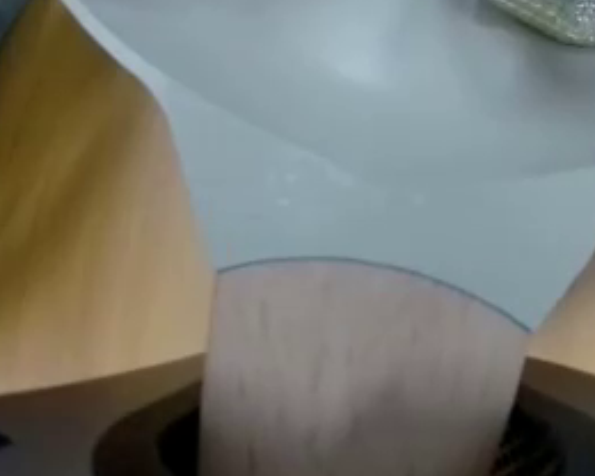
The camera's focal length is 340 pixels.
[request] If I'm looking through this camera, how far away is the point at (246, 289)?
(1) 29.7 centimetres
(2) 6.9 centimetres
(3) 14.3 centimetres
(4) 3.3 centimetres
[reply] 2
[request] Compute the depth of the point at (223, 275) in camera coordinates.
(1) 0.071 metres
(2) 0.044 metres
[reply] 1
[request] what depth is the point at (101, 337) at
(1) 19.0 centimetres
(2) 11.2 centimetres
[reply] 1
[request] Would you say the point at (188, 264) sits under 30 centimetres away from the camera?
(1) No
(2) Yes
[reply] 2
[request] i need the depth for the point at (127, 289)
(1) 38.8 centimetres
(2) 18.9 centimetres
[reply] 2
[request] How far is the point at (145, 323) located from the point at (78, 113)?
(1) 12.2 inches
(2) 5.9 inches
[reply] 2
